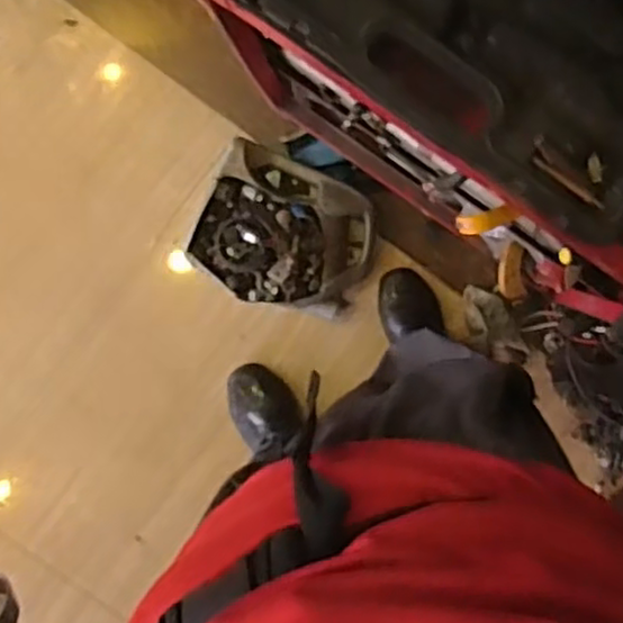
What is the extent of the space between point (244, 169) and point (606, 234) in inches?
33.59

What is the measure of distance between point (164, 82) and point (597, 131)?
102.9 cm

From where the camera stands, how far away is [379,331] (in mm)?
1409

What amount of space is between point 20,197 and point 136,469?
1.775ft

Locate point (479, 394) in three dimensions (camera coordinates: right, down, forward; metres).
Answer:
(0.136, 0.064, 0.616)

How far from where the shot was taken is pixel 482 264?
55.86 inches

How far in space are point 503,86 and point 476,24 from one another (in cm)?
6.3

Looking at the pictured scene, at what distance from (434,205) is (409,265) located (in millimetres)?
152

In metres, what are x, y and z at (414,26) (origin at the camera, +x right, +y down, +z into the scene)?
(0.080, -0.221, 0.568)

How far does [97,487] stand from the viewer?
4.977 feet

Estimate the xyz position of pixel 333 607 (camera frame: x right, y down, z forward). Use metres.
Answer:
(0.013, 0.127, 0.363)

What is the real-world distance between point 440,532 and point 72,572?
1261 millimetres

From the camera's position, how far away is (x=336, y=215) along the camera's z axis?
134.1 centimetres

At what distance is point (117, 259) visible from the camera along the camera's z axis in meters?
1.483

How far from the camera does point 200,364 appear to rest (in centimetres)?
147.1

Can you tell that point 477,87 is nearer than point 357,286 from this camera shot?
Yes

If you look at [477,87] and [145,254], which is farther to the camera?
[145,254]

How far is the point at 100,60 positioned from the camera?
1.441 metres

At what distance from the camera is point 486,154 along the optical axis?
0.585m

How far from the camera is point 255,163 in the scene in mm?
1344
